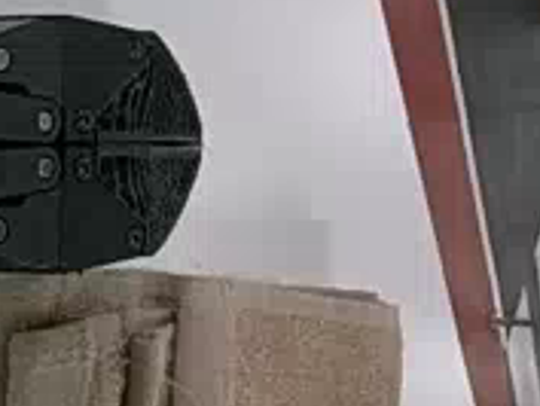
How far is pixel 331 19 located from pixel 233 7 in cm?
8.4

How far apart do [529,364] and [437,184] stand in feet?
6.698

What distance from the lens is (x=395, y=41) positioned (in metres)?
2.421

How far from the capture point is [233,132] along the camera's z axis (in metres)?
0.304

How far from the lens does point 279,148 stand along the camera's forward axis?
332 mm

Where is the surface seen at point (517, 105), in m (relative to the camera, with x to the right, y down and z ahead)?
(1.614, -0.637, 4.110)

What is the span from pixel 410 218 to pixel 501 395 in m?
3.583

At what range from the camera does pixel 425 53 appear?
8.812 ft

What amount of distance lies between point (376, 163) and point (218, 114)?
0.146 m

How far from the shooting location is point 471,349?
3.189 metres

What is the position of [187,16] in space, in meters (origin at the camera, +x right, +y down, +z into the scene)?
(-0.033, -0.077, 0.280)

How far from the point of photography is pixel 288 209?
337 mm

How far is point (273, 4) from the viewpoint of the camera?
323mm

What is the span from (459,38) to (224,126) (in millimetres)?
3042

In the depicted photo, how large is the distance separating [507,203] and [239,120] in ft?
12.596

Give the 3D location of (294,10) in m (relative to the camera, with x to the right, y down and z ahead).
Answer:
(0.013, -0.098, 0.337)

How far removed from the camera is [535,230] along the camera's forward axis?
4.440 m

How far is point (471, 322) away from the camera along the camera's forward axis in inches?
125.81
